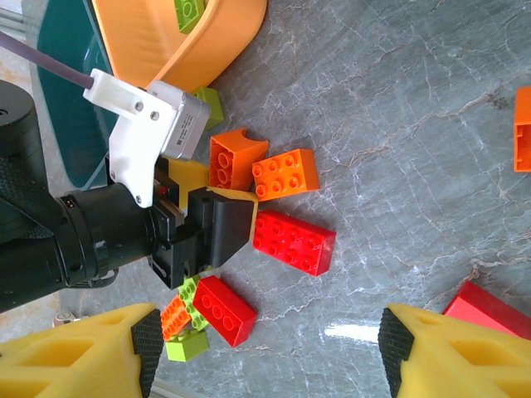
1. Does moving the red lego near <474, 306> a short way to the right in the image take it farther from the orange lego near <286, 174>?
yes
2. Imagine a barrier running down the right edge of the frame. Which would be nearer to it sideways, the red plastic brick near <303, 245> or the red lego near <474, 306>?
the red lego
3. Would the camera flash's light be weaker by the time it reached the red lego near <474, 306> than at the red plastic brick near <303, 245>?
no
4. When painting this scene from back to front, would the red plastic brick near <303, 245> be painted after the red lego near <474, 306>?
no
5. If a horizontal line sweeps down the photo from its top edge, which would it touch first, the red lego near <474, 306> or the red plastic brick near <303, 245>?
the red plastic brick
